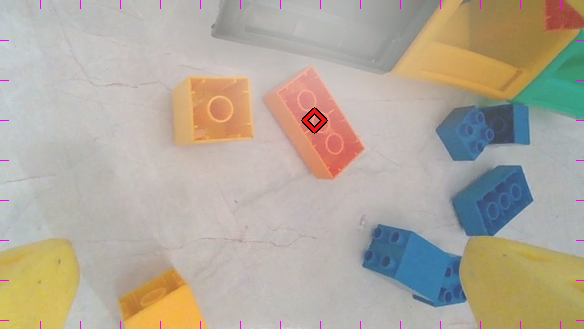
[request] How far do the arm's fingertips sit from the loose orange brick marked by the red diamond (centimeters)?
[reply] 15.5
